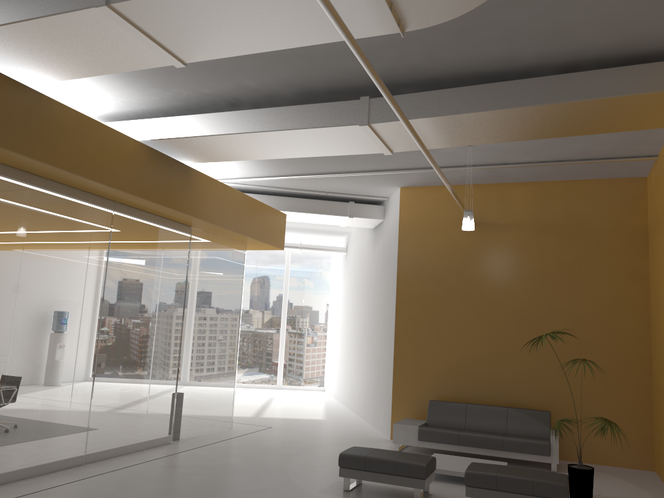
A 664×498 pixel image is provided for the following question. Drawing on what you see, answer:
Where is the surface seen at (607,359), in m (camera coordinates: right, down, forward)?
(4.30, 1.72, 8.95)

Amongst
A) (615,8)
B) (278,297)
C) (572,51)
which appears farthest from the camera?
(278,297)

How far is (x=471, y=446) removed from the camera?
8454 millimetres

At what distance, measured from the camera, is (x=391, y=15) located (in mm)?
4310

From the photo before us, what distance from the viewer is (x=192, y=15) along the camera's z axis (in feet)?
14.7

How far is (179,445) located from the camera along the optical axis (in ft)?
27.8

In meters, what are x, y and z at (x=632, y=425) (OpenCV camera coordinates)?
(4.54, 2.66, 8.69)

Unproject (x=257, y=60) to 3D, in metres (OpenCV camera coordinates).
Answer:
(-0.77, -1.96, 5.99)

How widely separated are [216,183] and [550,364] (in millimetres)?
6015

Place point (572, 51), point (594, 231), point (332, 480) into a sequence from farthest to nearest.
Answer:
point (594, 231)
point (332, 480)
point (572, 51)

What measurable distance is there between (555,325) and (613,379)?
1.15 m

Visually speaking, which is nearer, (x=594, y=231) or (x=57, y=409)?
(x=57, y=409)

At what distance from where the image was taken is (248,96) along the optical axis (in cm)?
693

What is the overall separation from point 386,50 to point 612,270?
226 inches

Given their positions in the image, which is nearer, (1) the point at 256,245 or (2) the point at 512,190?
(2) the point at 512,190

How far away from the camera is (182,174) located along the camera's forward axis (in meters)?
8.03

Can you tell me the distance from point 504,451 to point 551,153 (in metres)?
4.37

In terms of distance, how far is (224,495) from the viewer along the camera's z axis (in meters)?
6.04

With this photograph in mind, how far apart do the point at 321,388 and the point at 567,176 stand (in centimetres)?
1092

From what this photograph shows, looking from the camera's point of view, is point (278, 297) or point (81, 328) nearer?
point (81, 328)

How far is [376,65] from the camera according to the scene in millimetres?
5941

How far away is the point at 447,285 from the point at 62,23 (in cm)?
725

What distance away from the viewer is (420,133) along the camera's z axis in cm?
650
